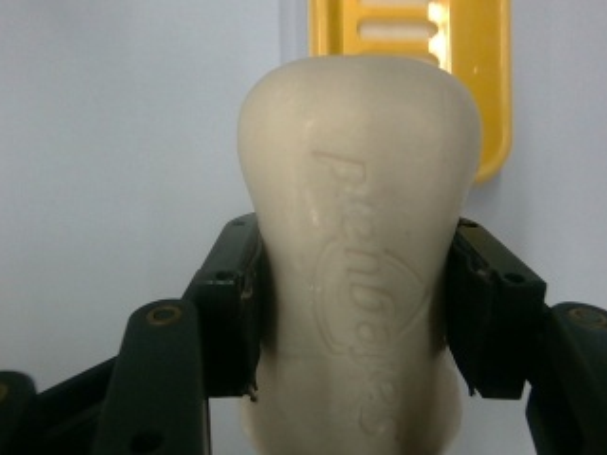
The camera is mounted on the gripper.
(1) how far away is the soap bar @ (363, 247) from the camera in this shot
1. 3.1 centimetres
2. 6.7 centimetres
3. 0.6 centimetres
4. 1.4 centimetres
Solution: 2.
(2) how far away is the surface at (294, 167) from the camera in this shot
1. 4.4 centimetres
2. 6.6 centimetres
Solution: 2.
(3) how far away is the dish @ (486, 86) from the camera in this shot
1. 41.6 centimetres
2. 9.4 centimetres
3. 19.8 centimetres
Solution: 3.
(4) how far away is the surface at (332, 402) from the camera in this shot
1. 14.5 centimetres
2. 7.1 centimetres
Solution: 2.
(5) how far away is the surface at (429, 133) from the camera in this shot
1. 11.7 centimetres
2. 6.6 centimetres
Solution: 2.
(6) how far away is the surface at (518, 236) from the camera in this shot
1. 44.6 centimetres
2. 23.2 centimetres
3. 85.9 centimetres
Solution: 2.
